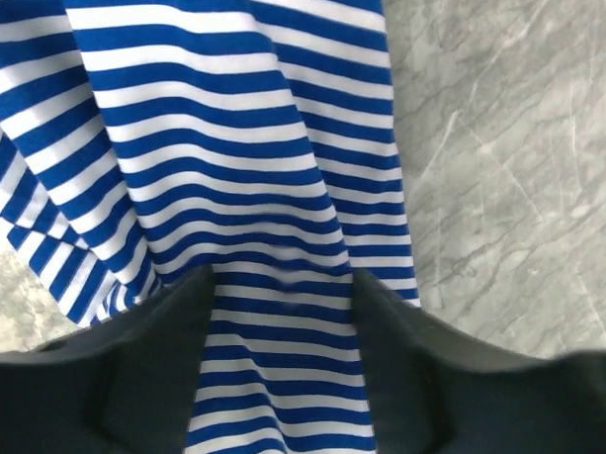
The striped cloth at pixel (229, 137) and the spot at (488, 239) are 13.0 centimetres apart.
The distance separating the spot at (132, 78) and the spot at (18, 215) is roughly 5.9 centimetres.
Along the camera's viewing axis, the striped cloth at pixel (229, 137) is 11.9 centimetres out.
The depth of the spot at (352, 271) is 14.2 centimetres.
